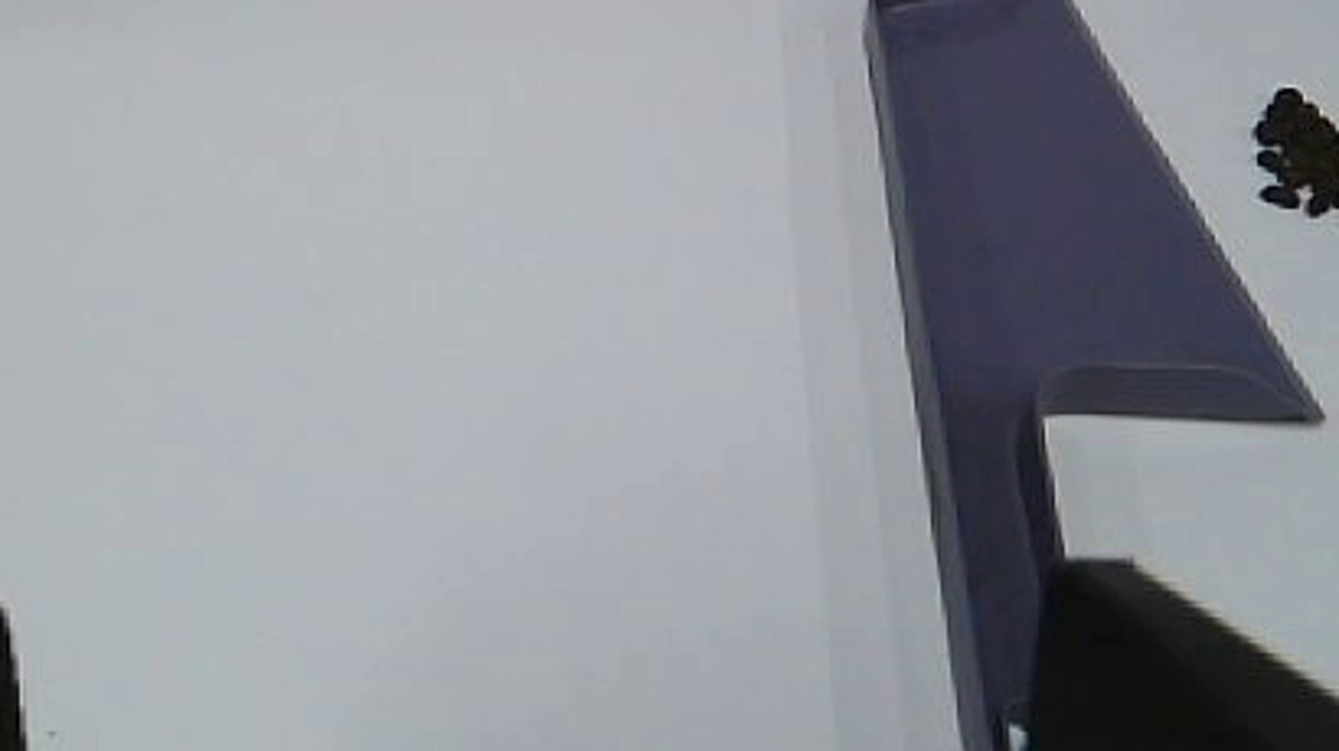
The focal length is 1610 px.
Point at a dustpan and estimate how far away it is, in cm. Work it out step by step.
Location: (1072, 243)
Endpoints: (918, 409), (1284, 358)
Size in the image = √((1284 - 918)² + (409 - 358)²) = 370 px
Actual size ≈ 11.0 cm
Distance = focal length × actual size / size in the image = 1610 × 11.0 / 370 = 47.9 cm
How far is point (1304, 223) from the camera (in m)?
0.518
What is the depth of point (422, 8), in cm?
59.2
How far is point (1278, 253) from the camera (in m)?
0.509
